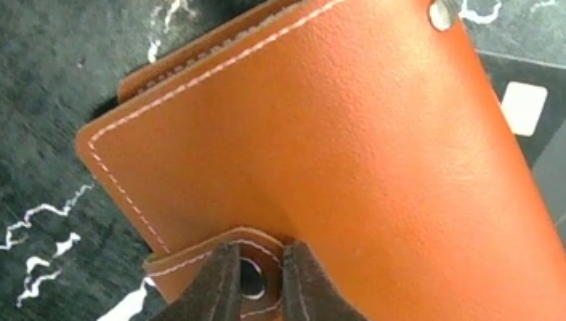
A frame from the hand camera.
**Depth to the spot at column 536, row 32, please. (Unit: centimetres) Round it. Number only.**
14

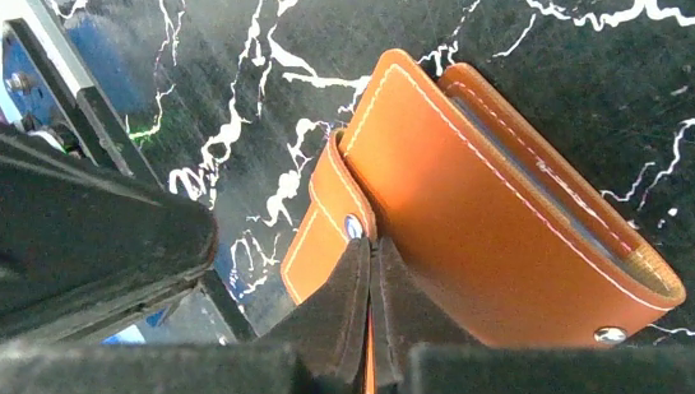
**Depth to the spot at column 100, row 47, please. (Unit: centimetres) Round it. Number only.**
27

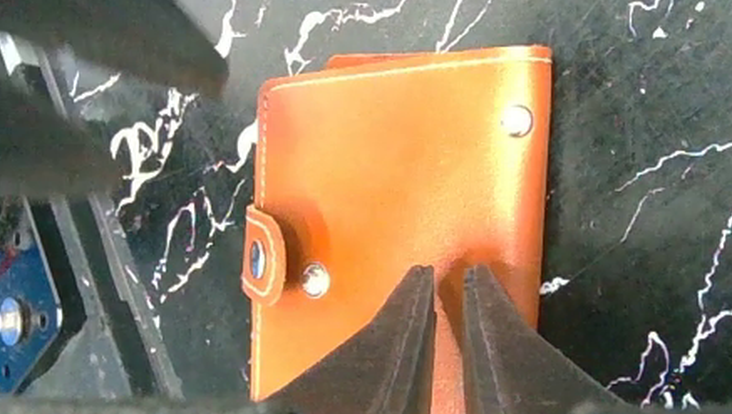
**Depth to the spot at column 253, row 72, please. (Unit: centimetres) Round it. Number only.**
22

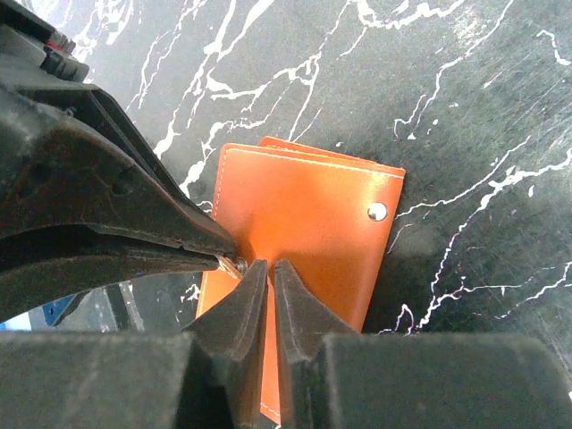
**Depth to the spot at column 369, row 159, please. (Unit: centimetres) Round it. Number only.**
15

